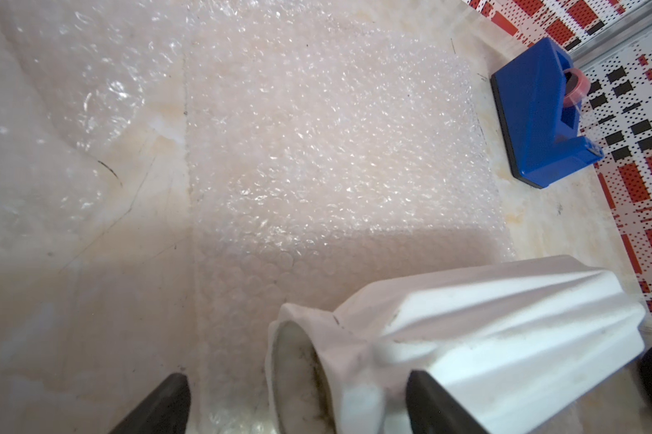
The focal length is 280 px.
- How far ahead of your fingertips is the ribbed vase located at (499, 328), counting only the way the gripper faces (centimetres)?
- 2.9 centimetres
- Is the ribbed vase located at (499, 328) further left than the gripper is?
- no
